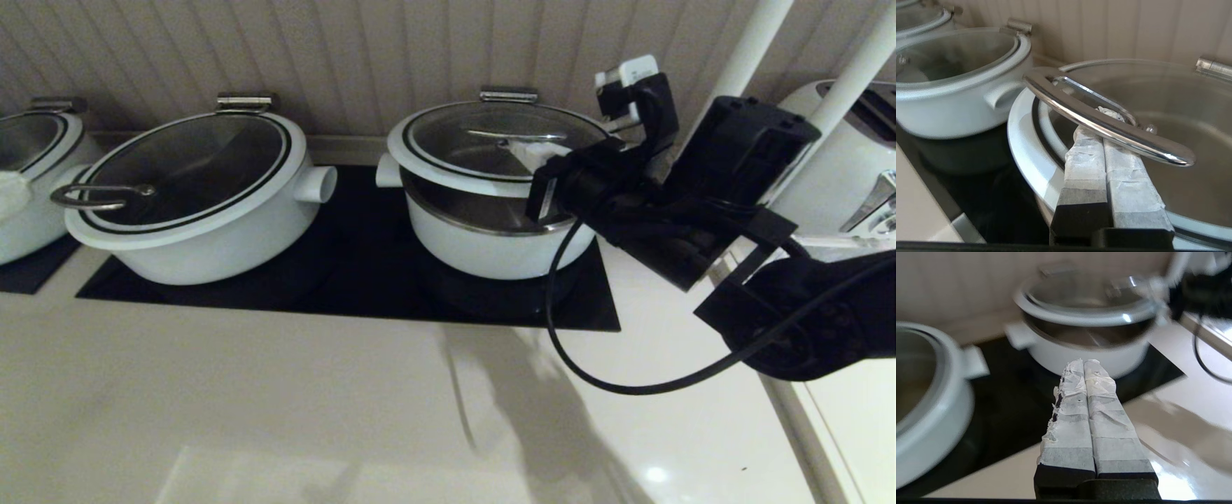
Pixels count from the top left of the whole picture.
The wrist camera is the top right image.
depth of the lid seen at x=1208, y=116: 30 cm.
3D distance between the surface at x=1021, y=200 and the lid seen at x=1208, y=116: 30 cm.
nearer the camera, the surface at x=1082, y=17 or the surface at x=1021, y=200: The surface at x=1021, y=200.
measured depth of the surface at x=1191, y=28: 36 cm.
